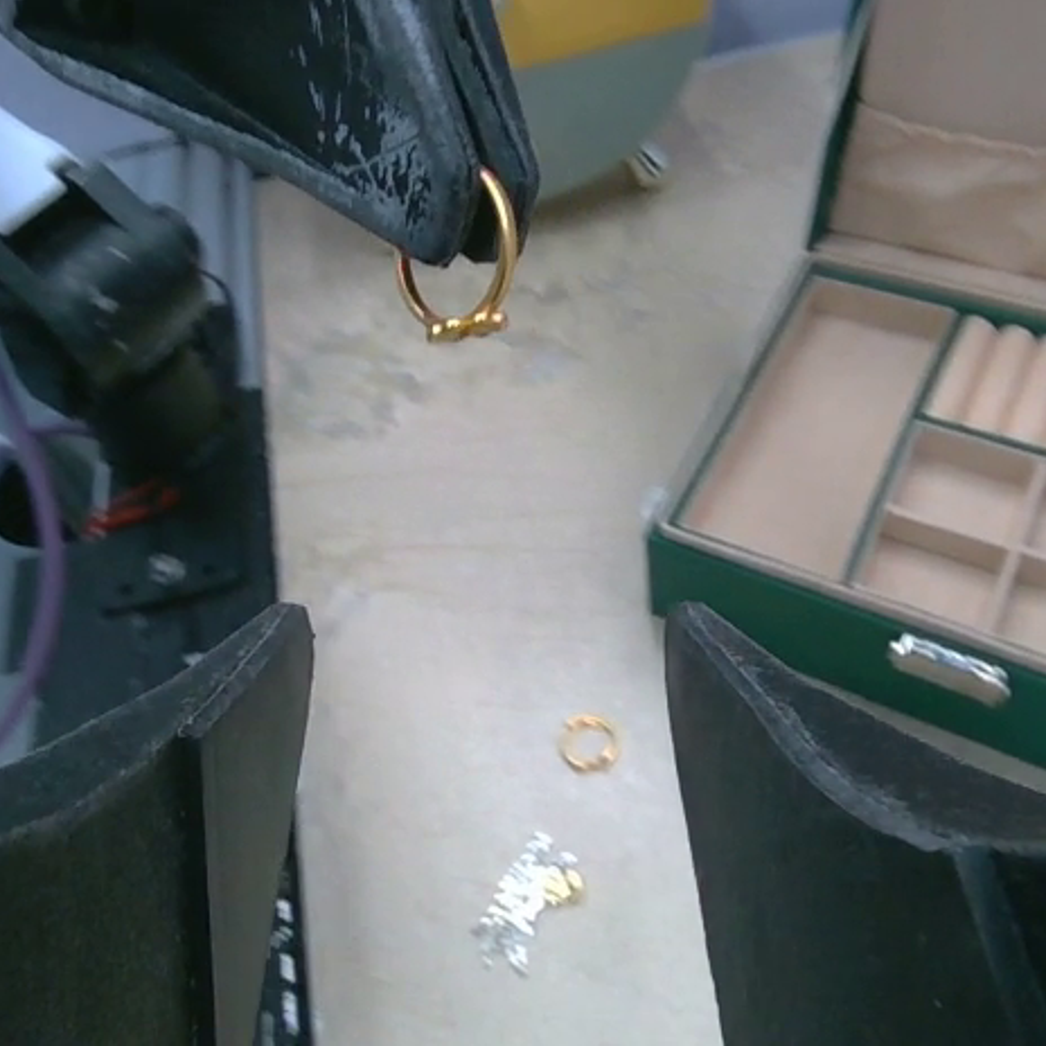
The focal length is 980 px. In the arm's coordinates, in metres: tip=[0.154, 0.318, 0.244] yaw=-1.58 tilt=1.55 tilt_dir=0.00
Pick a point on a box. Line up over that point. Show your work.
Box: pixel (1038, 506)
Spot straight below the gripper: (602, 981)
Gap right in the image ≈ 0.172 m
Gap up in the image ≈ 0.142 m
Image right, in the arm's axes = (cos(yaw), sin(yaw)) = (cos(-1.58), sin(-1.58)) = (-0.009, -1.000)
Image up, in the arm's axes = (-sin(yaw), cos(yaw)) = (1.000, -0.009)
Move = gap right × image right + gap up × image up = 0.172 × (-0.009, -1.000) + 0.142 × (1.000, -0.009) = (0.140, -0.173) m
Goal = tip + move = (0.154, 0.318) + (0.140, -0.173) = (0.294, 0.145) m
Length of the move = √(0.140² + (-0.173)²) = 0.223 m
Lined up before the move (within 0.02 m)? 0.223 ≥ 0.02, so no
